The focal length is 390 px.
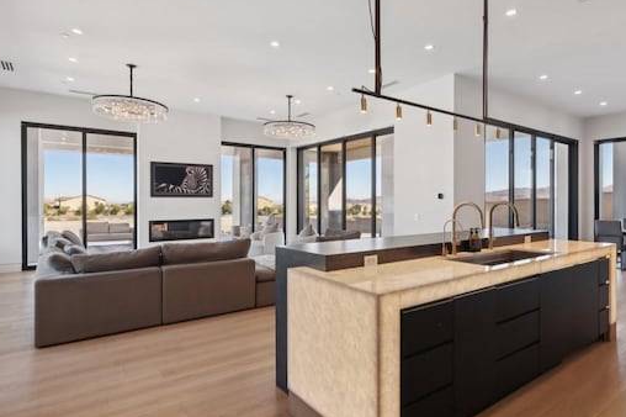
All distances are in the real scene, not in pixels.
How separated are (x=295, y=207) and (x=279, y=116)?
8.45 ft

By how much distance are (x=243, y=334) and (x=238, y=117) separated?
699 centimetres

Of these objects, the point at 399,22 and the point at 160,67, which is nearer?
the point at 399,22

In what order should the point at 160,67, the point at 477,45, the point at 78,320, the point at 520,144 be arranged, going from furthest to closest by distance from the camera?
the point at 520,144, the point at 160,67, the point at 477,45, the point at 78,320

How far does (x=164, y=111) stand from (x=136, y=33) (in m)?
1.41

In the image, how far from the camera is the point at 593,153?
28.9 ft

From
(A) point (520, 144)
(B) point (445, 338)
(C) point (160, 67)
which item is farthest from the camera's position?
(A) point (520, 144)

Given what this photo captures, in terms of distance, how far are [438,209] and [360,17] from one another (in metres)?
3.33

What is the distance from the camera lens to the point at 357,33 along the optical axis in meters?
4.73

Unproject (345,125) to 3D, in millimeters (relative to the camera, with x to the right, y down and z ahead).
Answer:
(772, -1932, 8953)

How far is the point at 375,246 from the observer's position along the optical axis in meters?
2.72

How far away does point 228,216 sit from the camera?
33.4 ft

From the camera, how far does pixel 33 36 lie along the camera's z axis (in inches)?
202

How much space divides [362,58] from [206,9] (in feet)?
7.47

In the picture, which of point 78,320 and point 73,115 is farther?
point 73,115

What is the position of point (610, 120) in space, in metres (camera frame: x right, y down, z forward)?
(6.83, -2.02, 8.49)

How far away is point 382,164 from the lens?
8.30 meters

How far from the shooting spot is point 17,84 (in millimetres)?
7387

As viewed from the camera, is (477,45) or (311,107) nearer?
(477,45)

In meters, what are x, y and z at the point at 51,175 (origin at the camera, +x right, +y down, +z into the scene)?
(-5.30, -0.66, 8.18)

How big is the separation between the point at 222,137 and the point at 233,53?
4610mm

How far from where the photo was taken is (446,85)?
6212 mm

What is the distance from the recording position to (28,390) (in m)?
2.87
